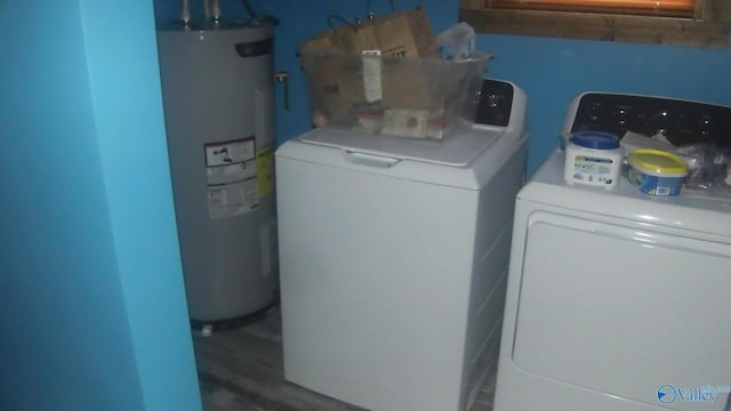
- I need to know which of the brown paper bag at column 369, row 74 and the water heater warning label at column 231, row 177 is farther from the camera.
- The water heater warning label is further.
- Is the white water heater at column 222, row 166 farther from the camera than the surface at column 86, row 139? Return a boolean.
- True
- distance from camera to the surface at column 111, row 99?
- 1.78 m.
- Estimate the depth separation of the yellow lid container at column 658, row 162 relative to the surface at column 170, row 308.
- About 0.36 m.
